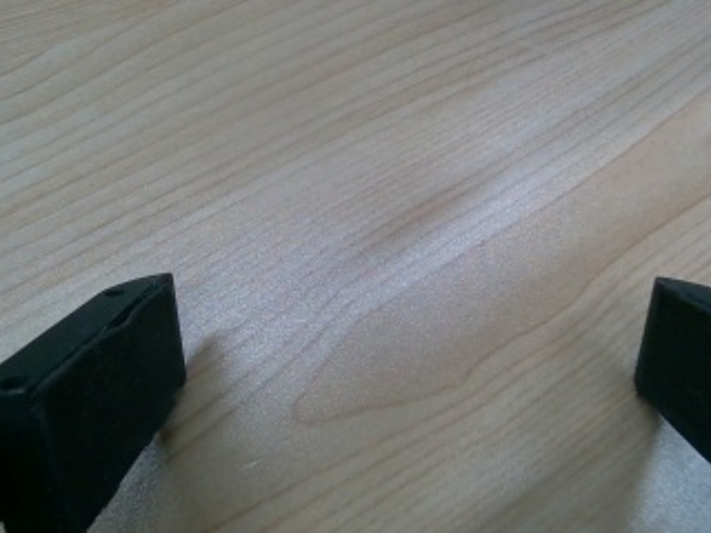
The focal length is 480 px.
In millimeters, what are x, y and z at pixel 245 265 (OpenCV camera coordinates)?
(-25, 0, 109)

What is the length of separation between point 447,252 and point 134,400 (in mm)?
70

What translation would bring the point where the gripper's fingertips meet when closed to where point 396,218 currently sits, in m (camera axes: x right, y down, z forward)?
(-0.002, -0.019, 0.001)

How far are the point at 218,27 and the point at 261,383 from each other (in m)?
0.108

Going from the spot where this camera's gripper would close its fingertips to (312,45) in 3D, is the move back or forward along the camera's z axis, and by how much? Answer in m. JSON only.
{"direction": "forward", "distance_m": 0.027}

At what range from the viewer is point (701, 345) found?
74 millimetres

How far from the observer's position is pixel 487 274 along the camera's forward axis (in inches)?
4.24

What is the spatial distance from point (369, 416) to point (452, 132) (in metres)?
0.075

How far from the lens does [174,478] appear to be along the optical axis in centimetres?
9.0

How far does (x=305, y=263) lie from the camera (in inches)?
4.31

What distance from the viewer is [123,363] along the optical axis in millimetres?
70

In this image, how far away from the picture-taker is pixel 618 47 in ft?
0.458

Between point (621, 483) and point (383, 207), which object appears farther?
point (383, 207)

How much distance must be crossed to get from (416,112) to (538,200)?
1.57 inches

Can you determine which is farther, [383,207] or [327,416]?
[383,207]

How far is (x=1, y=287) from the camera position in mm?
107

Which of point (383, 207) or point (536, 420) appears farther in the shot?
point (383, 207)

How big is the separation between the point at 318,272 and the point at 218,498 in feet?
0.161

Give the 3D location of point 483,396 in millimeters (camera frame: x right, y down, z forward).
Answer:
(25, 26, 96)

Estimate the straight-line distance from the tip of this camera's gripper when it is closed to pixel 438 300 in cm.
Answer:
1.1

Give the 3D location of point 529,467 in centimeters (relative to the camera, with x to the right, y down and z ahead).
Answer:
(3.3, 3.8, 9.0)

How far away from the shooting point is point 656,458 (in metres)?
0.090

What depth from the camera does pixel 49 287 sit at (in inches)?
4.20

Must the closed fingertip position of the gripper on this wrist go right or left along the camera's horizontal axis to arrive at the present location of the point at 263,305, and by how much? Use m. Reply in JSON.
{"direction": "left", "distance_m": 0.031}

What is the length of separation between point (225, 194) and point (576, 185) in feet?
0.283
